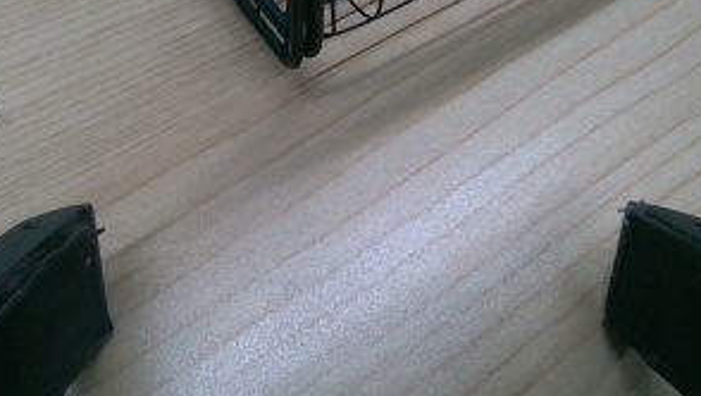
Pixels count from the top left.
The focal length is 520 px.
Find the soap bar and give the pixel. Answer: not in this picture
Checking: how far is the surface at (518, 75) from my camera right now? Answer: 126 millimetres
